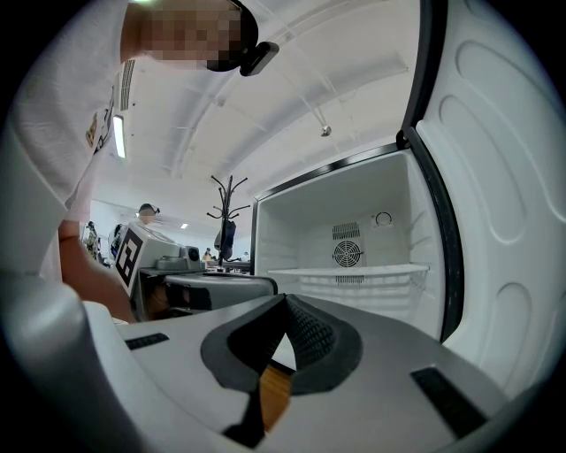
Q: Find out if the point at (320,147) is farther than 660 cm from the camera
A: no
